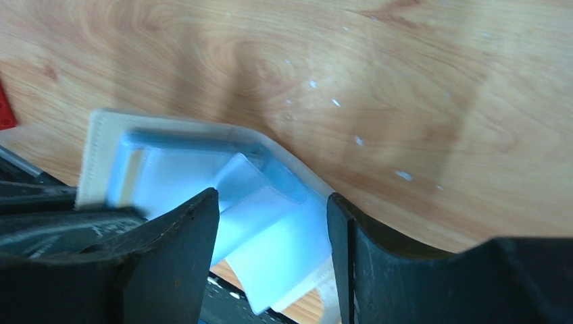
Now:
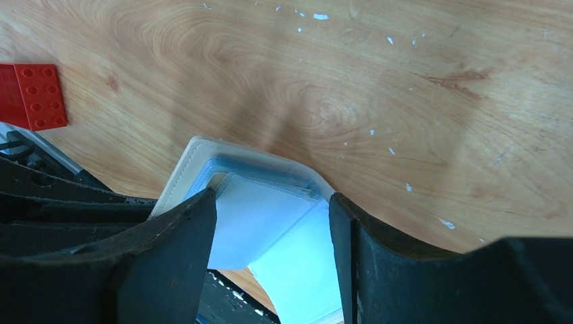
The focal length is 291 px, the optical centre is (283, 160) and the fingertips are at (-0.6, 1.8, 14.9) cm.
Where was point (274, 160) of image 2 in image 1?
[208, 128]
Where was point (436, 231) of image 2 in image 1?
[392, 185]
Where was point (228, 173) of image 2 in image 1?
[146, 146]
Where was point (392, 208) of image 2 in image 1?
[346, 166]
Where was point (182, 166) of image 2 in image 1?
[91, 146]
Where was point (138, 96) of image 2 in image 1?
[78, 83]
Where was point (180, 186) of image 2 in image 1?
[100, 170]
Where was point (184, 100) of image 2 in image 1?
[123, 80]
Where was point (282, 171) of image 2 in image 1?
[218, 138]
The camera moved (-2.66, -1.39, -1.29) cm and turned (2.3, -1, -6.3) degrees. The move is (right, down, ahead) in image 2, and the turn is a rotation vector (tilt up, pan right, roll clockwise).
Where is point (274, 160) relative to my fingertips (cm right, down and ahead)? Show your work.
In image 1: (208, 128)
Lens distortion: small
Without the rotation = (208, 128) rotated by (-2.3, 1, 6.3) degrees = (217, 132)
Disparity in x = 217 - 274 = -57 px
Pixels from centre = 217 - 283 = -66 px
Depth = (focal length * move right - pixels from centre * move ahead) / disparity = (291 * (-2.66) - (-66) * (-1.29)) / (-57) = (-774.06 - 85.14) / (-57) = -859.2 / (-57) = 15.1 cm
Right of the camera = (x - centre x) * depth / focal length = (274 - 283) * 15.1 / 291 = -0.5 cm
Down from the camera = (y - centre y) * depth / focal length = (160 - 160) * 15.1 / 291 = 0.0 cm
Offset = (right, down, depth) - fingertips = (-0.5, 0.0, 15.1) - (-0.6, 1.8, 14.9) = (0.1, -1.8, 0.2) cm
Would closing now pinch that exact spot? maybe
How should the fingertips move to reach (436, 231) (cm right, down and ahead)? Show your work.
In image 1: (392, 185)
Lens distortion: small
Without the rotation = (392, 185) rotated by (-2.3, 1, 6.3) degrees = (394, 209)
Disparity in x = 394 - 436 = -42 px
Pixels from centre = 394 - 283 = 111 px
Depth = (focal length * move right - pixels from centre * move ahead) / disparity = (291 * (-2.66) - 111 * (-1.29)) / (-42) = (-774.06 - (-143.19)) / (-42) = -630.87 / (-42) = 15.0 cm
Right of the camera = (x - centre x) * depth / focal length = (436 - 283) * 15.0 / 291 = 7.9 cm
Down from the camera = (y - centre y) * depth / focal length = (231 - 160) * 15.0 / 291 = 3.7 cm
Offset = (right, down, depth) - fingertips = (7.9, 3.7, 15.0) - (-0.6, 1.8, 14.9) = (8.5, 1.9, 0.1) cm
Would closing now pinch that exact spot? no
